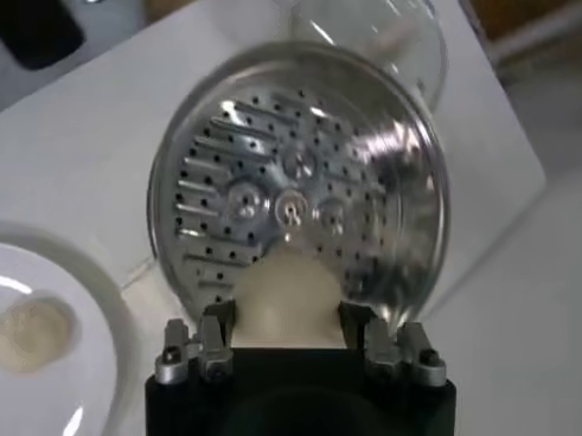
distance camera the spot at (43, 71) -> Looking through the camera, the spot at (43, 71) is about 89.1 centimeters away.
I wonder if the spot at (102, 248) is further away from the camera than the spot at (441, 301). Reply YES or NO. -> NO
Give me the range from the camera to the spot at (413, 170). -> Measured from the camera, the spot at (413, 170) is 42.7 centimeters away.
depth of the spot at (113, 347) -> The estimated depth of the spot at (113, 347) from the camera is 45.6 centimeters.
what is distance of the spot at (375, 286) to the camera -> As far as I can tell, the spot at (375, 286) is 41.1 centimeters from the camera.
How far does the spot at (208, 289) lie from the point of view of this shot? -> The depth at the spot at (208, 289) is 37.8 centimeters.
